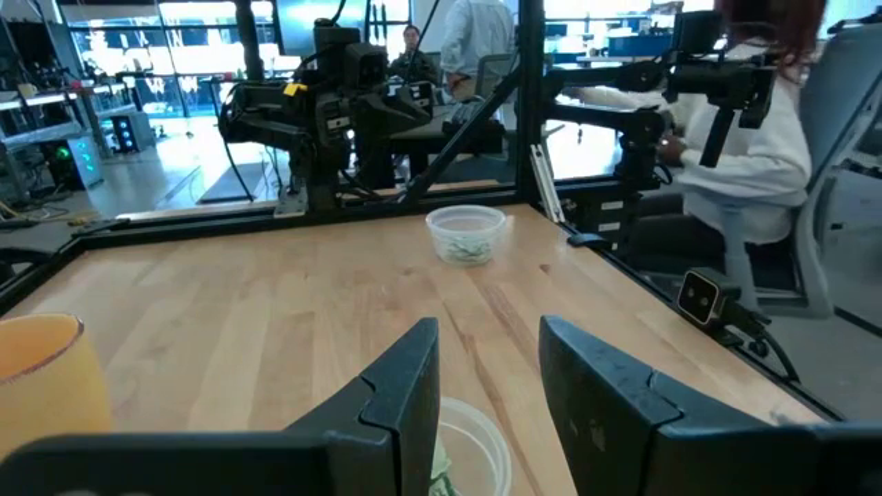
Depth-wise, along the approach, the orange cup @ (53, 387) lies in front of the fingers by 12 centimeters.
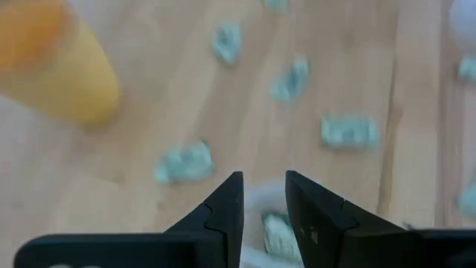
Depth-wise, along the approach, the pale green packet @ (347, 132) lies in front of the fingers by 12 centimeters.
